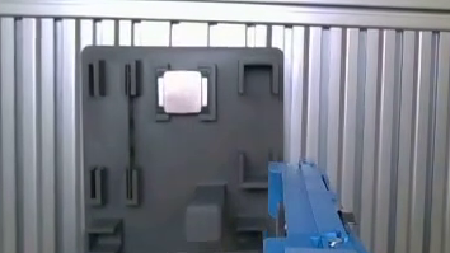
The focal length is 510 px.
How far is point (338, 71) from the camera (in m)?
0.547
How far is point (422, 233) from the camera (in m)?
0.552
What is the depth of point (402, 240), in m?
0.550
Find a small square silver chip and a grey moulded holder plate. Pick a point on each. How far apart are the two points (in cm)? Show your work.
Small square silver chip: pixel (182, 89), depth ≈ 50.4 cm
Grey moulded holder plate: pixel (181, 183), depth ≈ 51.8 cm
Offset in the image plane ≈ 9.6 cm
Depth offset = 51.8 − 50.4 = 1.4 cm
Straight-line distance = √(offset in the image plane² + depth offset²) = √(9.6² + 1.4²) = 9.7 cm
